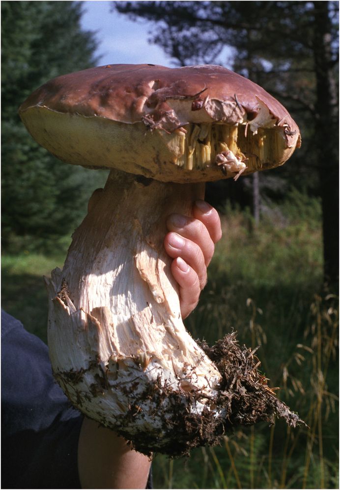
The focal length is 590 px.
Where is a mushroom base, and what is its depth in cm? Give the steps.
Location: (145, 330)
Endpoints: (90, 201), (194, 446)
Size in pixels = √((194 − 90)² + (446 − 201)²) = 266 px
Actual size ≈ 16.9 cm
Distance = focal length × actual size ÷ size in pixels = 590 × 16.9 ÷ 266 = 37.5 cm
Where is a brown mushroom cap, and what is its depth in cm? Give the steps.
Location: (160, 121)
Endpoints: (19, 111), (298, 129)
Size in pixels = √((298 − 19)² + (129 − 111)²) = 280 px
Actual size ≈ 16.7 cm
Distance = focal length × actual size ÷ size in pixels = 590 × 16.7 ÷ 280 = 35.2 cm
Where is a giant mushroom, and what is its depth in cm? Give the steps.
Location: (131, 258)
Endpoints: (149, 64), (149, 452)
Size in pixels = 452 − 64 = 388 px
Actual size ≈ 24.2 cm
Distance = focal length × actual size ÷ size in pixels = 590 × 24.2 ÷ 388 = 36.8 cm
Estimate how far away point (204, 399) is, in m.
0.37
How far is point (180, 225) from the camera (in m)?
0.41
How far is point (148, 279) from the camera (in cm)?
38.4
